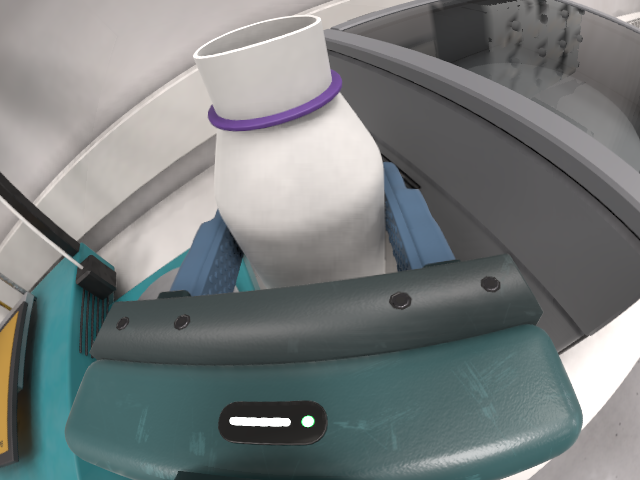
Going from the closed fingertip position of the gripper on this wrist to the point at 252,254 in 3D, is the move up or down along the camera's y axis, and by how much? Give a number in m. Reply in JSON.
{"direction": "down", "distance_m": 0.030}

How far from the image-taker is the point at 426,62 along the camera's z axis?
0.161 meters

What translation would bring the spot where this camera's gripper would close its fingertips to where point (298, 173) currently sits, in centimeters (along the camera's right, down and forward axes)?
(-0.1, 0.6, -6.8)

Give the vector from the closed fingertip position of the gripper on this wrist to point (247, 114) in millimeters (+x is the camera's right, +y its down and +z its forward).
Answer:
(-15, -9, -77)

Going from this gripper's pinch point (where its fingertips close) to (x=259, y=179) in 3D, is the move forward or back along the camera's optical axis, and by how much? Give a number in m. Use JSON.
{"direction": "back", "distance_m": 0.067}

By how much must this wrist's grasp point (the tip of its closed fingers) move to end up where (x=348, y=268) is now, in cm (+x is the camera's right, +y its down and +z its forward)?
(1.5, 3.6, -3.7)

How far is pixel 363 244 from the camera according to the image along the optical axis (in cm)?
10.9

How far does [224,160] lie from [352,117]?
4.3 centimetres

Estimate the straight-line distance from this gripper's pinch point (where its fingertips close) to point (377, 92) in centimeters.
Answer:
13.5

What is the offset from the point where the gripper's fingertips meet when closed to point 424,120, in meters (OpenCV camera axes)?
(0.078, -0.059, 0.040)

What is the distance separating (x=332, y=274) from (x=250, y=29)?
0.093m

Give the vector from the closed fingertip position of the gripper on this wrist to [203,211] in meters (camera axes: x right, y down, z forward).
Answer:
(-0.191, -0.023, 0.327)

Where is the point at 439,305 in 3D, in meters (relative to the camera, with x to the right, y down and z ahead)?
(0.024, 0.013, 0.057)

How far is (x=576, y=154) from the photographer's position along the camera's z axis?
9.1 cm

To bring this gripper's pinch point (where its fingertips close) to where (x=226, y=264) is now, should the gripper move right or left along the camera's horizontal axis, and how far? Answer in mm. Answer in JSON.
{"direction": "left", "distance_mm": 32}

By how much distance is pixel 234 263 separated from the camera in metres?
0.122

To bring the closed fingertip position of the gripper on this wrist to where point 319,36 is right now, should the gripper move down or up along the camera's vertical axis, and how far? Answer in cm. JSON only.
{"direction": "up", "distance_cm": 2.9}

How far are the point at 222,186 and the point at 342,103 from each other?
47 millimetres

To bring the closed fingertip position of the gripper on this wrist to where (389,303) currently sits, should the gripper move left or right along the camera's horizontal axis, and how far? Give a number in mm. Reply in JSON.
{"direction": "right", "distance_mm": 19}

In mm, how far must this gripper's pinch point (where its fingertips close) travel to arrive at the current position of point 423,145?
115
